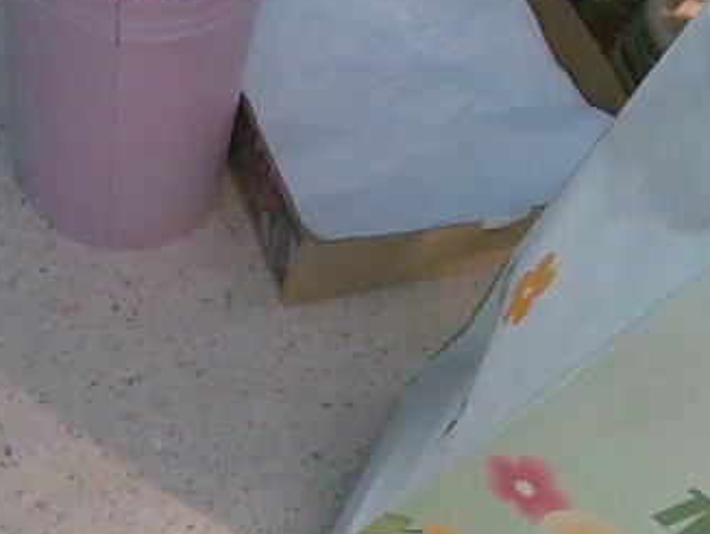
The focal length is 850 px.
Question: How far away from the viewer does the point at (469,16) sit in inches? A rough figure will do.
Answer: 21 in.

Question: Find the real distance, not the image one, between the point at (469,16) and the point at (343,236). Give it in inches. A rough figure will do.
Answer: 7 in.

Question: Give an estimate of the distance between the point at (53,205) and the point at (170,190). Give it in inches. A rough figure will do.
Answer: 2 in.

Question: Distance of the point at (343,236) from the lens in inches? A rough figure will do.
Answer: 17 in.

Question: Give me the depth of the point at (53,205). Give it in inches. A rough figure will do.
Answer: 16 in.

